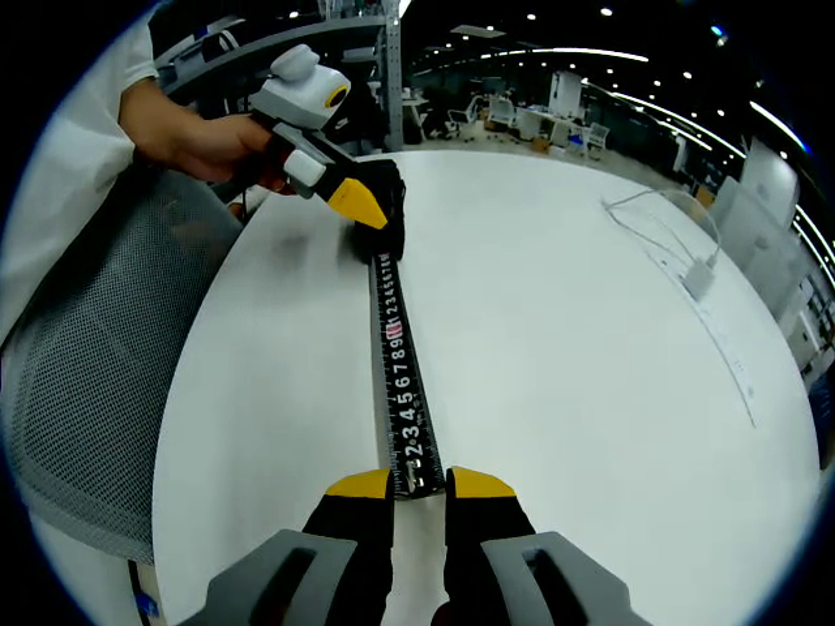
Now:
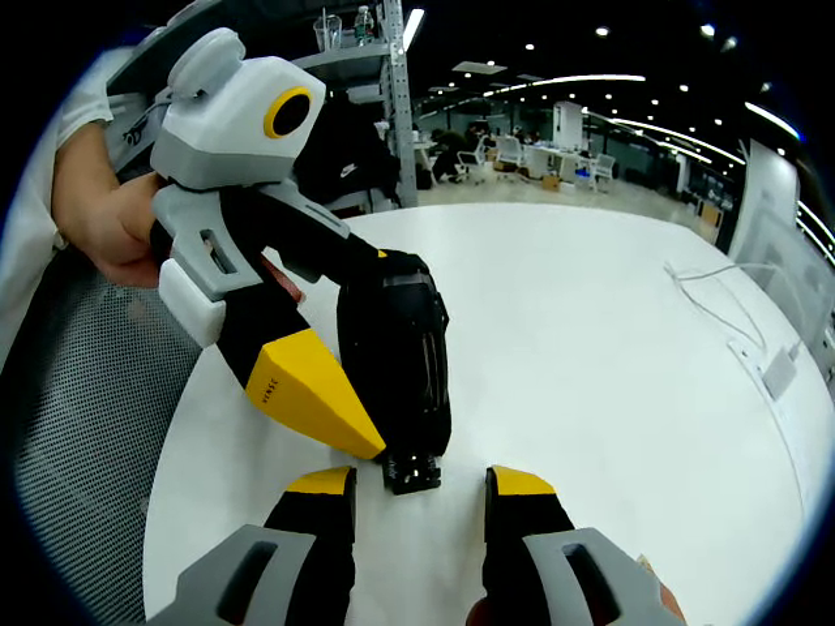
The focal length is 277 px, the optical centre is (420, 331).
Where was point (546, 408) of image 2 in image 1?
[466, 248]
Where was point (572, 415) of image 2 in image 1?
[484, 252]
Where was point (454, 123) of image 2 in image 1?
[448, 81]
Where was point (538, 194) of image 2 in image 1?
[526, 154]
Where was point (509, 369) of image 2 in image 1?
[446, 231]
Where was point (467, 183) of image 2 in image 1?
[457, 140]
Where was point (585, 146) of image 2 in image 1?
[580, 115]
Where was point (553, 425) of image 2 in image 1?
[470, 255]
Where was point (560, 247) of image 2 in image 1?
[507, 179]
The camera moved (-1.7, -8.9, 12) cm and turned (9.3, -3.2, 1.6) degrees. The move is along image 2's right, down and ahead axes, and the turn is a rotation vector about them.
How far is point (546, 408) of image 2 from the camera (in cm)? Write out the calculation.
Same point in image 1: (466, 248)
Lens distortion: too large to triangulate
Estimated depth ≈ 15.3 cm
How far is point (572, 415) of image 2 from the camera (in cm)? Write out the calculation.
Same point in image 1: (484, 252)
Lens distortion: too large to triangulate
Estimated depth ≈ 14.7 cm
